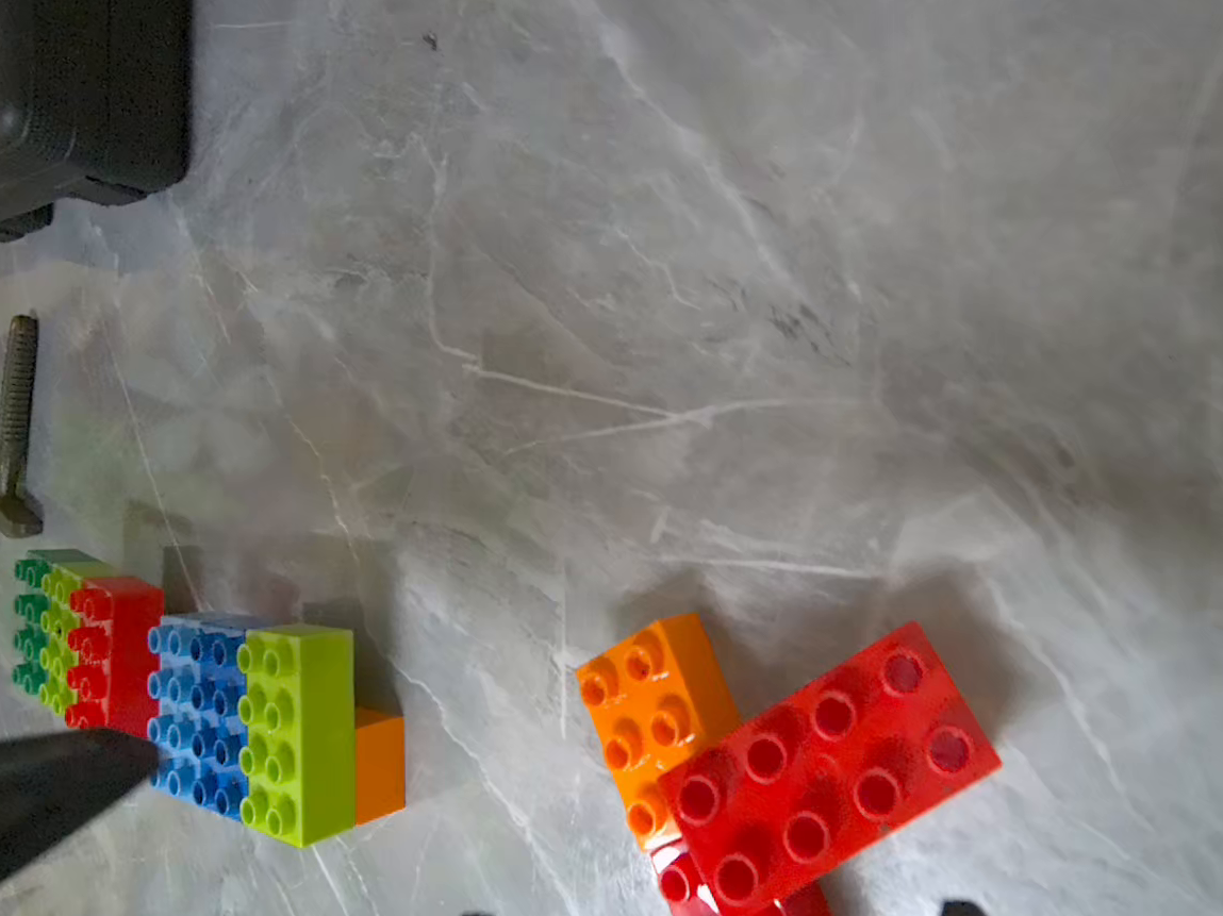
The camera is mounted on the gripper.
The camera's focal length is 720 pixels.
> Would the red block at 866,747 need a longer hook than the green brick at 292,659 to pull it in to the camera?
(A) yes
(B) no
(B)
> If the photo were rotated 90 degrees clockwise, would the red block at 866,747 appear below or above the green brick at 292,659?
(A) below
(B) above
(A)
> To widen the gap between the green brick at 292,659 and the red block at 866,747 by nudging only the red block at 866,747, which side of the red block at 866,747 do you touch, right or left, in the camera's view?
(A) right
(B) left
(B)
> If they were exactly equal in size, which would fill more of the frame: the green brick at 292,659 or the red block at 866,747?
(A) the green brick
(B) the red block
(B)
